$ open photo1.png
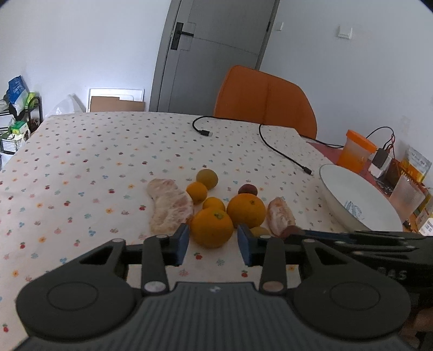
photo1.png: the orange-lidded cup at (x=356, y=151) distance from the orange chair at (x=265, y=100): 419 mm
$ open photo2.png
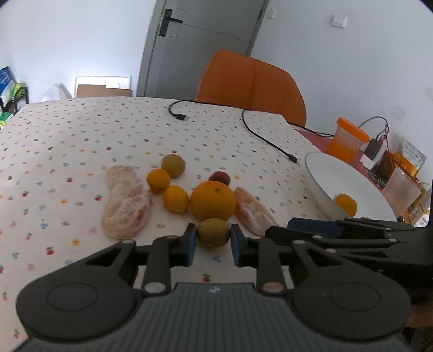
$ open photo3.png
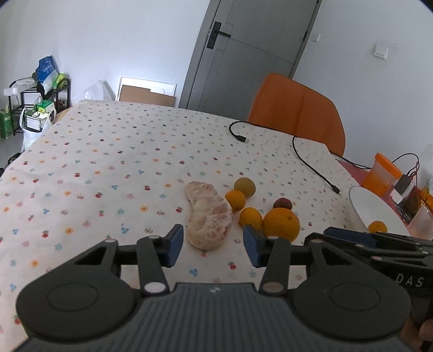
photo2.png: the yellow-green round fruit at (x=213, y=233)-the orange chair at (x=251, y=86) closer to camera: the yellow-green round fruit
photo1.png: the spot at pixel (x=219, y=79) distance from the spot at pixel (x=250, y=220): 1587 mm
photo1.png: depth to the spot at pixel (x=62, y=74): 1051 mm
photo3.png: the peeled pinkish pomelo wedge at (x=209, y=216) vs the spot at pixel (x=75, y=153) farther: the spot at pixel (x=75, y=153)
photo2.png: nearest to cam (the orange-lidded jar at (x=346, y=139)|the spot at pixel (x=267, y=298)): the spot at pixel (x=267, y=298)
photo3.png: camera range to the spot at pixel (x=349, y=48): 876 mm
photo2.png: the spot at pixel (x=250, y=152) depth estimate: 324 mm
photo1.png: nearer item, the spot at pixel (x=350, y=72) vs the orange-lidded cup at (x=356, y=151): the orange-lidded cup at (x=356, y=151)
